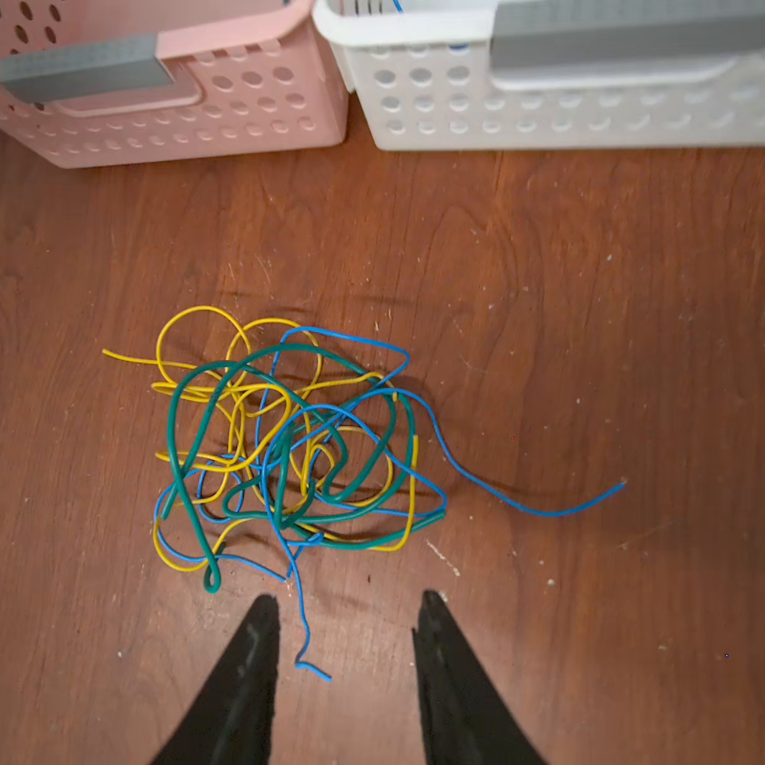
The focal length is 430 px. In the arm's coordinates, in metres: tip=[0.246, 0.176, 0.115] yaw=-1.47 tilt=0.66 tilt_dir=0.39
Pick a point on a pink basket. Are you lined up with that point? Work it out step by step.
Pink basket: pixel (250, 91)
Spot straight below the gripper: (402, 535)
Gap right in the image ≈ -0.060 m
Gap up in the image ≈ 0.184 m
Image right, in the arm's axes = (cos(yaw), sin(yaw)) = (cos(-1.47), sin(-1.47)) = (0.101, -0.995)
Image up, in the arm's axes = (-sin(yaw), cos(yaw)) = (0.995, 0.101)
Move = gap right * image right + gap up * image up = -0.060 * (0.101, -0.995) + 0.184 * (0.995, 0.101) = (0.177, 0.078) m
New position = tip + move = (0.246, 0.176) + (0.177, 0.078) = (0.423, 0.254) m
Distance to move = sqrt(0.177^2 + 0.078^2) = 0.193 m
Lined up (within 0.02 m)? 0.193 >= 0.02, so no
